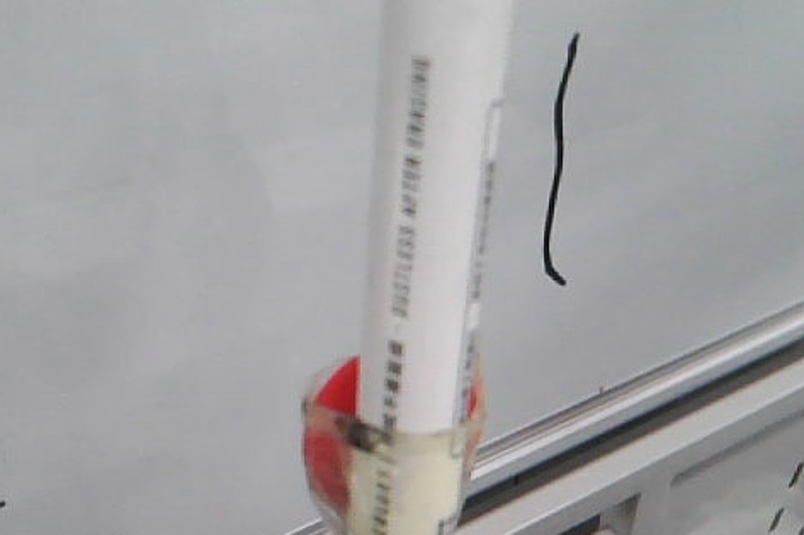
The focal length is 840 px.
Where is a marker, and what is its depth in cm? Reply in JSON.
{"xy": [444, 46], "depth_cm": 8.6}
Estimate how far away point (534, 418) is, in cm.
30.6
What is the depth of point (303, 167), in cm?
19.4
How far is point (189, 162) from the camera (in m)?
0.18
